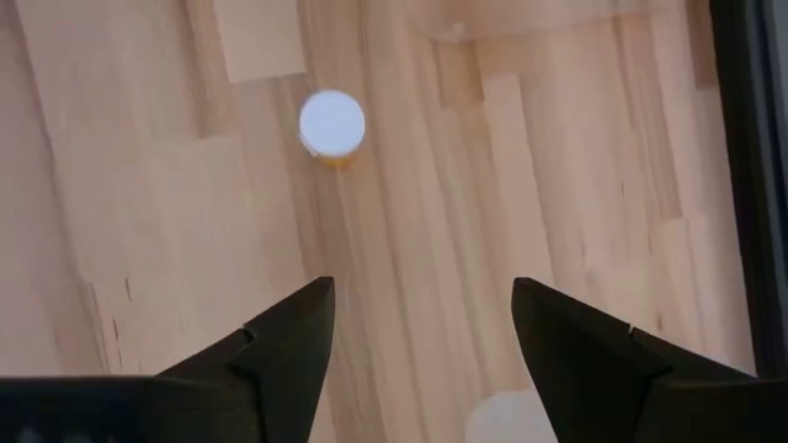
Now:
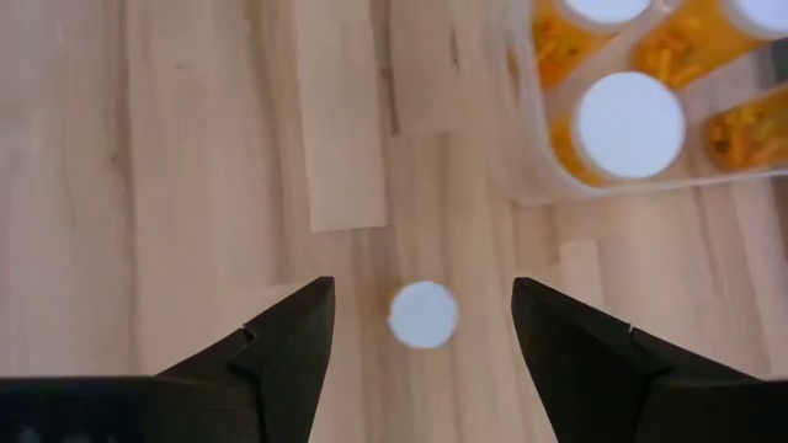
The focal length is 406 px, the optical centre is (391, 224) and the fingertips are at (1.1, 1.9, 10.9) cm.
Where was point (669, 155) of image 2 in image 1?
out of view
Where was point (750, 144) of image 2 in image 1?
out of view
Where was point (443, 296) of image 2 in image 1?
[352, 104]
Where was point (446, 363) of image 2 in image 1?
[374, 183]
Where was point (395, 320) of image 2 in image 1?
[306, 130]
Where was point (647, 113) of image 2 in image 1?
out of view
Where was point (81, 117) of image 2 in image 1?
out of view
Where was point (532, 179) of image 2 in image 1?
[452, 15]
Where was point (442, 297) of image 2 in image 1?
[351, 105]
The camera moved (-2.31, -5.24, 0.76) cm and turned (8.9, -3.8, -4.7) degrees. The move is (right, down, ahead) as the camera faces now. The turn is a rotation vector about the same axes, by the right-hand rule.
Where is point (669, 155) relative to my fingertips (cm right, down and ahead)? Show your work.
In image 1: out of view, so can't triangulate
Estimated depth ≈ 16.4 cm
Right of the camera ≈ 11.4 cm
Down from the camera ≈ -2.8 cm
From the fingertips = (right, down, depth) − fingertips = (11.4, -2.8, 16.4) − (1.1, 1.9, 10.9) = (10.3, -4.7, 5.5) cm
Would closing now pinch that exact spot? no
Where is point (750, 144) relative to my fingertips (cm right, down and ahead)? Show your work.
In image 1: out of view, so can't triangulate
Estimated depth ≈ 22.1 cm
Right of the camera ≈ 19.8 cm
Down from the camera ≈ -4.4 cm
From the fingertips = (right, down, depth) − fingertips = (19.8, -4.4, 22.1) − (1.1, 1.9, 10.9) = (18.7, -6.3, 11.2) cm
Would closing now pinch that exact spot? no
